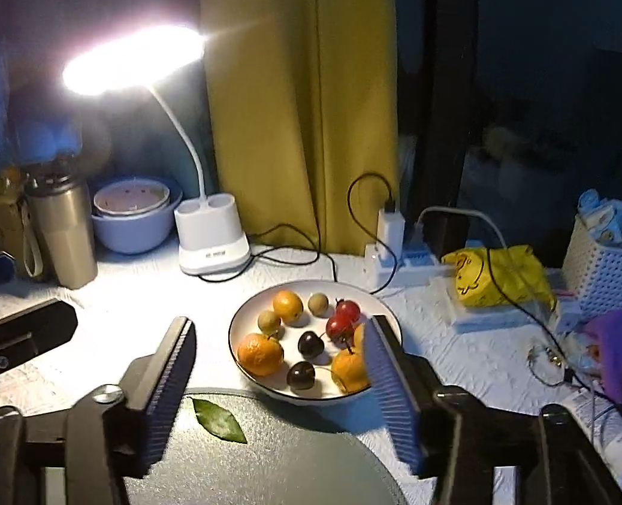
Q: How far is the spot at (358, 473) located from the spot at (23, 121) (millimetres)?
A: 614 millimetres.
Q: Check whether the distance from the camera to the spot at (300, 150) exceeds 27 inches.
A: No.
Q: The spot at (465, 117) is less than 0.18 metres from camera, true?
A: No.
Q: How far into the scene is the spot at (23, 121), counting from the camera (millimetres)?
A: 405 millimetres.
